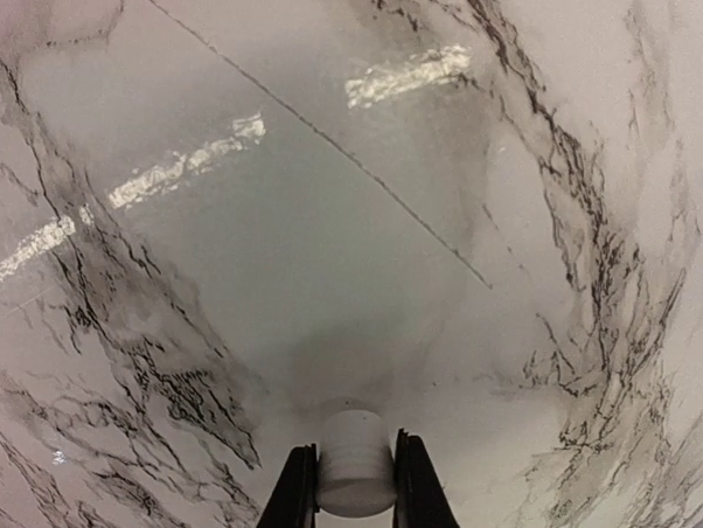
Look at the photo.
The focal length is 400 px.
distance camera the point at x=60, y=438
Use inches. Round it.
The z-distance from the camera to the point at x=60, y=438 is 4 in.
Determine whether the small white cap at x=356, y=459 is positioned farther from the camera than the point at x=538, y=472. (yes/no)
No.
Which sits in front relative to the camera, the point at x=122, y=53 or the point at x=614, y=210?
Of the point at x=122, y=53 and the point at x=614, y=210, the lower depth value goes to the point at x=122, y=53.
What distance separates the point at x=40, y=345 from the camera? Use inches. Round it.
Relative to the camera, the point at x=40, y=345 sits at a depth of 4 in.
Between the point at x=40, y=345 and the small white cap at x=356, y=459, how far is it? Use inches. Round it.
Going straight from the small white cap at x=356, y=459 to the point at x=40, y=345 covers 4 in.
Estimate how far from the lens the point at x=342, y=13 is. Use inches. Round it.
The distance from the camera to the point at x=342, y=13 comes out to 3 in.
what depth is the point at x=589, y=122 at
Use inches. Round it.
The estimated depth of the point at x=589, y=122 from the camera is 3 in.
